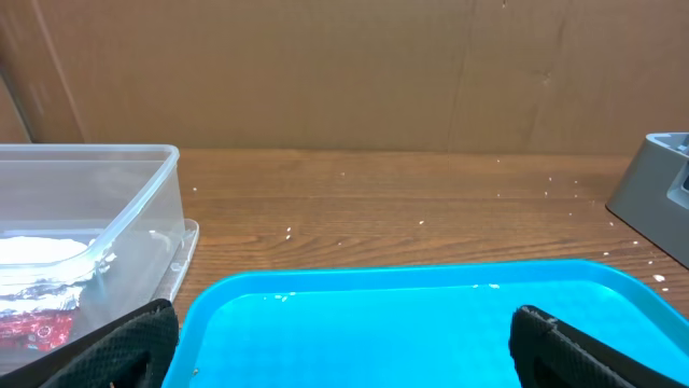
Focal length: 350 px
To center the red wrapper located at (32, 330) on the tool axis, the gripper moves 21 centimeters to the left and 11 centimeters down.
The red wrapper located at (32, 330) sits 25 centimeters from the gripper's fingertips.
